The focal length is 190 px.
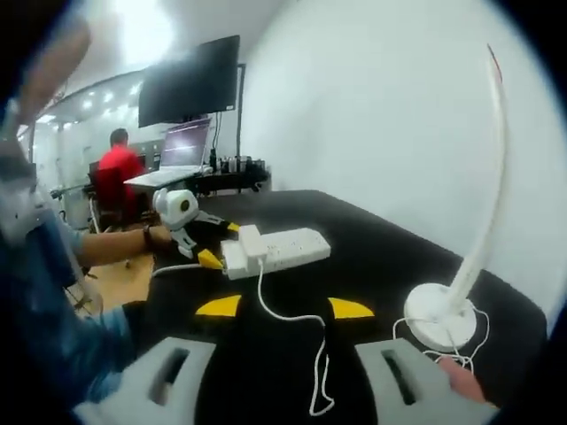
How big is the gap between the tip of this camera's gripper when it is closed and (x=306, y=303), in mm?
140

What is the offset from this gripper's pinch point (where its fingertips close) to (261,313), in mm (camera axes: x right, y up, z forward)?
(-43, -79, 98)

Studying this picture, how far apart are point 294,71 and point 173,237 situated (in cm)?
126.3

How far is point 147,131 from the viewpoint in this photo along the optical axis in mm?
1912

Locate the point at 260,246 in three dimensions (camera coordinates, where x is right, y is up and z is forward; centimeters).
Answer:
(-3.6, -4.5, 25.8)

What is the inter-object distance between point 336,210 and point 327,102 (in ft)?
1.841

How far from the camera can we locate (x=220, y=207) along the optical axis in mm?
629

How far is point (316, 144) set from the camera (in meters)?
0.933

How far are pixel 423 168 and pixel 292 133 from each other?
0.880 m

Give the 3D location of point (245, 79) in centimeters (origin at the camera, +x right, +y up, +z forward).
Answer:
(-55.9, 190.3, 210.0)

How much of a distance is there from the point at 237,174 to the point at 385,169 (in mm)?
1145

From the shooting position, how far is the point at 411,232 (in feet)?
1.682

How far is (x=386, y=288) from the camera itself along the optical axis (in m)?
0.268

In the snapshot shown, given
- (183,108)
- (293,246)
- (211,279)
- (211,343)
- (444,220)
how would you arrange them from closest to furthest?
(211,343), (211,279), (293,246), (444,220), (183,108)

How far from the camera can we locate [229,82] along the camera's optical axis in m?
0.571

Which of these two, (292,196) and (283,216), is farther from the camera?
(292,196)

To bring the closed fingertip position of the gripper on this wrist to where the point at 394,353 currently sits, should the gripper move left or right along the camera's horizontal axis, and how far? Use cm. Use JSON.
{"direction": "right", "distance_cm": 3.0}

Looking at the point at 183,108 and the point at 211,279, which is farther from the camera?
the point at 183,108

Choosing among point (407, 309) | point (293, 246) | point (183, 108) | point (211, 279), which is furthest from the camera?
point (183, 108)

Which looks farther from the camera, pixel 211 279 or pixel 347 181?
pixel 347 181

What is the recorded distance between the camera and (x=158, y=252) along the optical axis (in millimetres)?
332

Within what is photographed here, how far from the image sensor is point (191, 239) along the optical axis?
345mm

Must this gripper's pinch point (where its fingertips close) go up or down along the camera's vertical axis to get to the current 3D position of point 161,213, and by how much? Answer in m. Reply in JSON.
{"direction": "up", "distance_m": 0.056}

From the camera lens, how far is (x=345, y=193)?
78.9 cm

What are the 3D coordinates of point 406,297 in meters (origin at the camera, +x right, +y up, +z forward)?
(0.199, -0.137, 0.240)

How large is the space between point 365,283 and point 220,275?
24.8cm

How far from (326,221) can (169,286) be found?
0.442m
